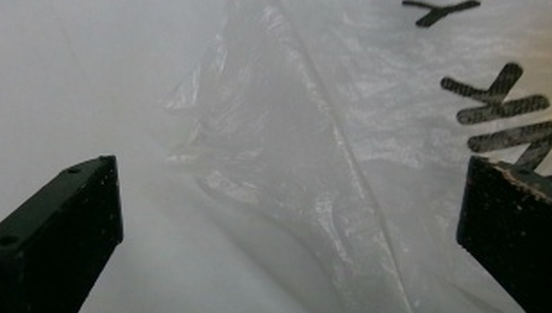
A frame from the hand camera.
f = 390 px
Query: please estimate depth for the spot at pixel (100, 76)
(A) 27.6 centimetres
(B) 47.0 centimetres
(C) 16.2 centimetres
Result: C
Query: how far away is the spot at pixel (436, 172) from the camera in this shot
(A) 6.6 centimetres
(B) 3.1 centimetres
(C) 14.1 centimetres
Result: C
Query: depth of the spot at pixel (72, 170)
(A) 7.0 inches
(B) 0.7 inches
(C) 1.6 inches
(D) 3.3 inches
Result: D
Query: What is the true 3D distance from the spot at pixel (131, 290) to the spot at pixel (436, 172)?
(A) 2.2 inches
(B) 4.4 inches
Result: B
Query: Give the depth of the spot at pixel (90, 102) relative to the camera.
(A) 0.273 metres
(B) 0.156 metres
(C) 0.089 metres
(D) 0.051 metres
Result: B
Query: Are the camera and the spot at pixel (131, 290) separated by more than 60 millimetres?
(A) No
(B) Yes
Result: B
